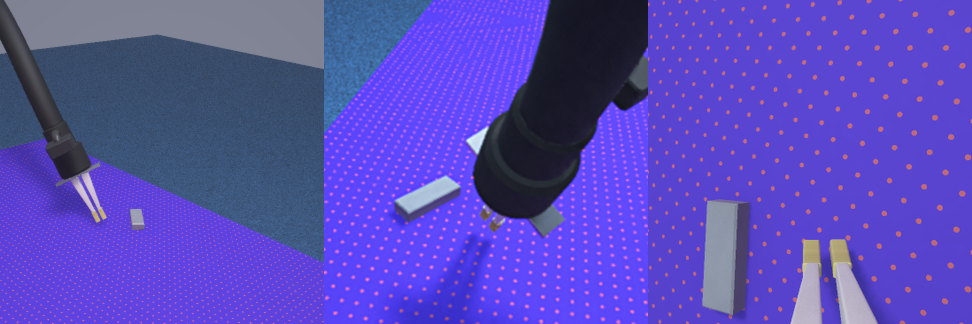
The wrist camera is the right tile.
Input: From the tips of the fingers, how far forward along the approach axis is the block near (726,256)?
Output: 2.6 cm
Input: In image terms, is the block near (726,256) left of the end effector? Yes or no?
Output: yes
